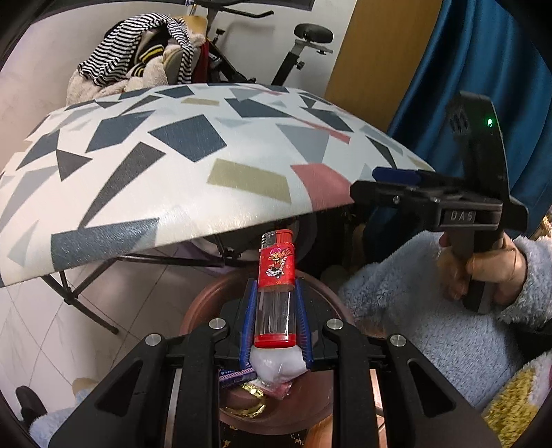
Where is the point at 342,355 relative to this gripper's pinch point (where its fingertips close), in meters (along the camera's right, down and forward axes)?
(0.023, 0.007, -0.072)

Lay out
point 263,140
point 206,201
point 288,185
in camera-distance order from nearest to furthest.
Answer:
point 206,201 → point 288,185 → point 263,140

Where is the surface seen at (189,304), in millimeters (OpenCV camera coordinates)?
(-255, 225, 571)

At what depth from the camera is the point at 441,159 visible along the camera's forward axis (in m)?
0.430

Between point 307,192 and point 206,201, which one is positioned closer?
point 206,201

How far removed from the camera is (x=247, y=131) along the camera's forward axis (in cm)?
29.5

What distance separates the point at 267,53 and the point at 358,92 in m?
0.803

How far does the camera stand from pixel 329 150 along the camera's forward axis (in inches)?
12.32

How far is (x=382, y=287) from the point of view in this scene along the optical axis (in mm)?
328

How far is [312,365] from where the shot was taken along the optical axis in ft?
0.209

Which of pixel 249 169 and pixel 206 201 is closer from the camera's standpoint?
pixel 206 201

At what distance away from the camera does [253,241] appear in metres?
0.473

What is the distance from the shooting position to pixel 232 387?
1.186ft

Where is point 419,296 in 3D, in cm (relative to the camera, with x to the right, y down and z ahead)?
(20.7, 9.7, 24.3)

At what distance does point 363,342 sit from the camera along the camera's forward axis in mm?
64

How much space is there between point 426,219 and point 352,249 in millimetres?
789

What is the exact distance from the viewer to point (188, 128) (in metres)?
0.273

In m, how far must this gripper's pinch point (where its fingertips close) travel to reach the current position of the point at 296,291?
0.021

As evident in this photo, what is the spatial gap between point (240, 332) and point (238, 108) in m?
0.409

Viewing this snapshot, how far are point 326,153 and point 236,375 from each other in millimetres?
433

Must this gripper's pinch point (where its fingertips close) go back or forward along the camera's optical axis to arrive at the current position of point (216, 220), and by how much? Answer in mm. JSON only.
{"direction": "forward", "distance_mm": 48}

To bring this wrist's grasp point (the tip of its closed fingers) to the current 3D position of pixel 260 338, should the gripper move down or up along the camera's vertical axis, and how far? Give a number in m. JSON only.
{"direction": "down", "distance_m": 0.021}

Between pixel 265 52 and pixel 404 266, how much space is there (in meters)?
1.418

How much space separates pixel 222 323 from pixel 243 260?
0.414 m

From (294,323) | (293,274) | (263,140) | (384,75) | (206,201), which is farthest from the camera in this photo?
(384,75)

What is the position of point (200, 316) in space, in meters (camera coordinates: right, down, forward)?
(-0.105, 0.125, 0.272)

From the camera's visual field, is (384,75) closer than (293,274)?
No
